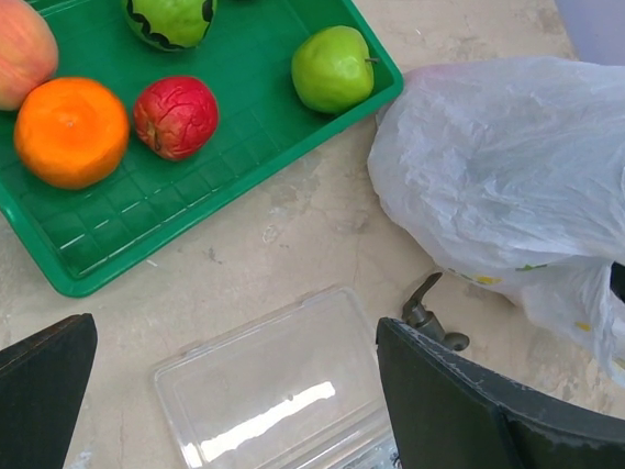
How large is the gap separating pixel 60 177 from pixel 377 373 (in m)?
0.330

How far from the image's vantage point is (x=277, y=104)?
1.558 feet

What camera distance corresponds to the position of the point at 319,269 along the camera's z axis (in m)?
0.457

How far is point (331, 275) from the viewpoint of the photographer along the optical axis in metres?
0.462

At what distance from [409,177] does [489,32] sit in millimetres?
348

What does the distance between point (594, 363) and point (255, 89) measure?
515mm

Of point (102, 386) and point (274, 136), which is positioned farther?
point (274, 136)

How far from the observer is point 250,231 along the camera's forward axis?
433mm

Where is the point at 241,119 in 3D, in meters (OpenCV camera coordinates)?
(-0.070, -0.111, 0.452)

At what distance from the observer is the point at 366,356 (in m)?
0.458

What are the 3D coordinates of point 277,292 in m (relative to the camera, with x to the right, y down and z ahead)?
(-0.033, 0.053, 0.431)

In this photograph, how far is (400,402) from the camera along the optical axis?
0.124m

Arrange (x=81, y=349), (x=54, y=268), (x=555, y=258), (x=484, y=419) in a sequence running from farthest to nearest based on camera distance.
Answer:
(x=555, y=258), (x=54, y=268), (x=81, y=349), (x=484, y=419)

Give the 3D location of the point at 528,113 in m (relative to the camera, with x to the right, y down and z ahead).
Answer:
(0.159, -0.090, 0.373)

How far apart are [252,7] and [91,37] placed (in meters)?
0.170

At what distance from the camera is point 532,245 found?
1.170 ft

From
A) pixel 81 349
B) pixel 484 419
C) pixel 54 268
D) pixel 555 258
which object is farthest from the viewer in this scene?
pixel 555 258

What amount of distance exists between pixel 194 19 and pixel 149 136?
10.5 centimetres

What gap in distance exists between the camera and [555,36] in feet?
2.383

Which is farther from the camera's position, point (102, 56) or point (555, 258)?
point (102, 56)

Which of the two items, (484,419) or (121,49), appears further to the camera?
(121,49)

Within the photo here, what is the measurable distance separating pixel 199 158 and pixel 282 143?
0.088 m

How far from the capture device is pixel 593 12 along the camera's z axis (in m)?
0.727
